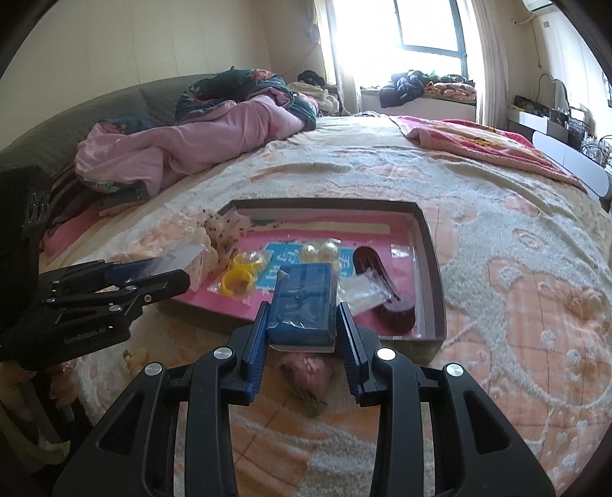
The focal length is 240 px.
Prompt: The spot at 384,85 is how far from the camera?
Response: 218.5 centimeters

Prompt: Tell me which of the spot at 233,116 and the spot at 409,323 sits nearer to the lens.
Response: The spot at 409,323

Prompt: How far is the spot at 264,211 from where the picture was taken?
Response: 38.1 centimeters

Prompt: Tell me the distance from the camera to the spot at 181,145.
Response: 66.8 centimeters

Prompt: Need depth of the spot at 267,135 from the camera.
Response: 89.0 centimeters

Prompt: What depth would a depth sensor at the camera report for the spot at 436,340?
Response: 13.3 centimeters

